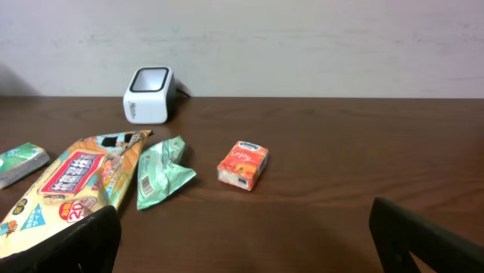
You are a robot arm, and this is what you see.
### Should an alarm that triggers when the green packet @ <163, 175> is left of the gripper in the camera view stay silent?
No.

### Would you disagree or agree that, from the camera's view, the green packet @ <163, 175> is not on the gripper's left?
Disagree.

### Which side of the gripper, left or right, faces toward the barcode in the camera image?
Left.

